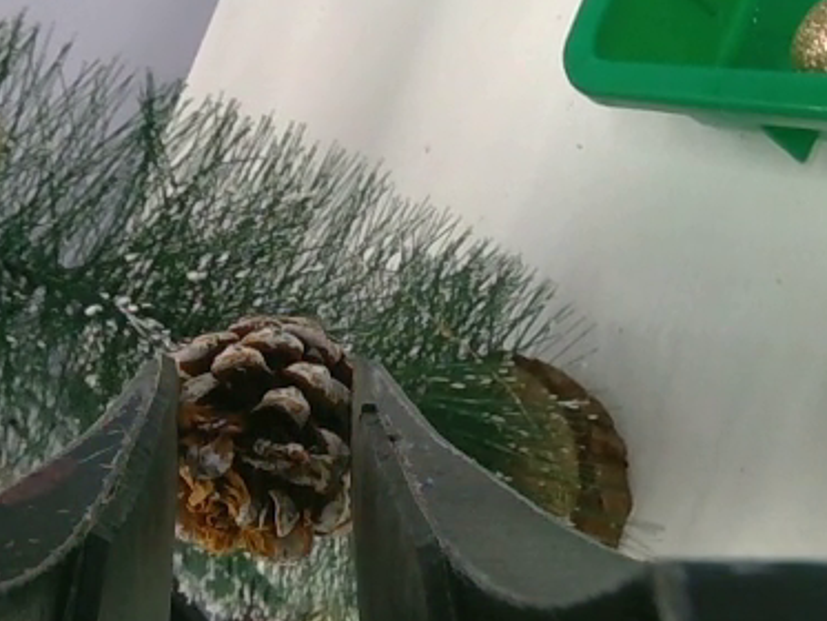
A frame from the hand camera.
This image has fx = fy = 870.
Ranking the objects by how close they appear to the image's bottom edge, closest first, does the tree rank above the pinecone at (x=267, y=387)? no
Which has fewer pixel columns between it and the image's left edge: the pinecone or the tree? the tree
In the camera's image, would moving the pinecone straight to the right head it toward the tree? no
